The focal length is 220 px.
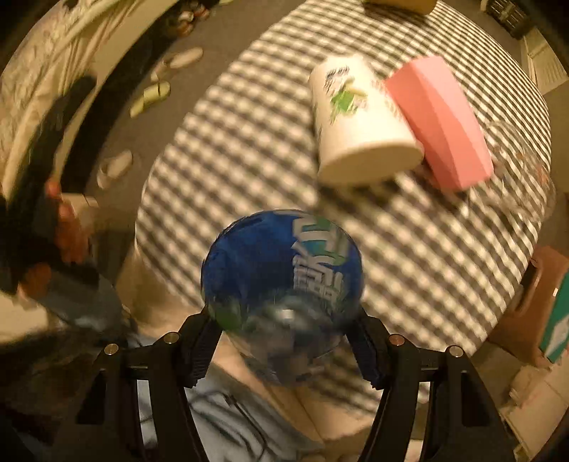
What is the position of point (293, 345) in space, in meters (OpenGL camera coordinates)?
(0.004, -0.042, -0.079)

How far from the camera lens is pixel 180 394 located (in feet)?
0.15

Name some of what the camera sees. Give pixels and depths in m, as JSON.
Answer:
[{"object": "blue cup", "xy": [283, 284], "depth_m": 0.077}]

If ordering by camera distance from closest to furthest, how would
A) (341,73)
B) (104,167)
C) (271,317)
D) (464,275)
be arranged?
(271,317)
(341,73)
(464,275)
(104,167)

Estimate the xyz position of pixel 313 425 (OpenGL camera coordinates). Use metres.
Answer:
(0.037, -0.234, -0.199)

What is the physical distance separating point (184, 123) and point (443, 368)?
0.27 metres

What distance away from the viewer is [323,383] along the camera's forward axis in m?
0.18

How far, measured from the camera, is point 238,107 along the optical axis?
0.17 metres

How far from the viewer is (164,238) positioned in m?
0.20

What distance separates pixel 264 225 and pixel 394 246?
0.12 meters

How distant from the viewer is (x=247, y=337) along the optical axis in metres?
0.08

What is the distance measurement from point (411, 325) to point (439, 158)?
13.9cm

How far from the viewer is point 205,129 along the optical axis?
0.18 m

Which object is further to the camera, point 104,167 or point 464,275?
point 104,167

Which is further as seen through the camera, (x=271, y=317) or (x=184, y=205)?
(x=184, y=205)

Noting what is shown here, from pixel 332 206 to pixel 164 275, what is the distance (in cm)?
17.4

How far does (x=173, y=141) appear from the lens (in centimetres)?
18.8

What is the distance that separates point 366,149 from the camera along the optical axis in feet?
0.32
